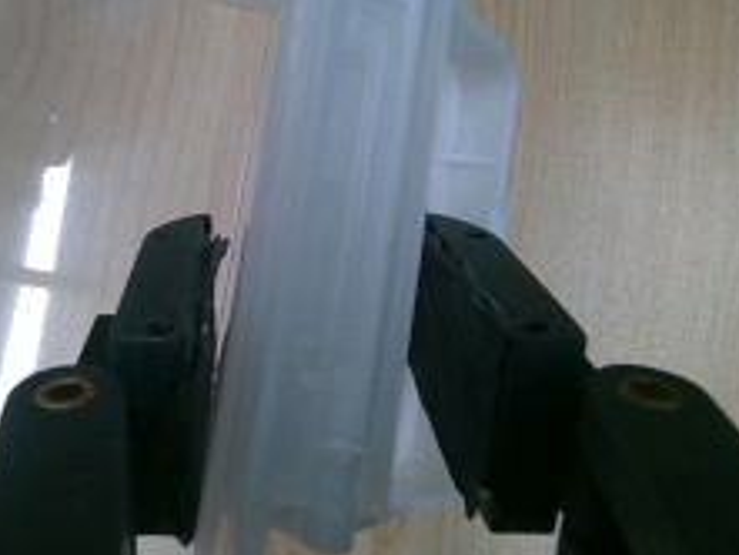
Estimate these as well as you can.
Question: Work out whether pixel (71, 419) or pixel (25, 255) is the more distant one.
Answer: pixel (25, 255)

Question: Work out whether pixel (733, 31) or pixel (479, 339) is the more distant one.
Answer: pixel (733, 31)

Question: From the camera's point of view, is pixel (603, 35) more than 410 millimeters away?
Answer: nope

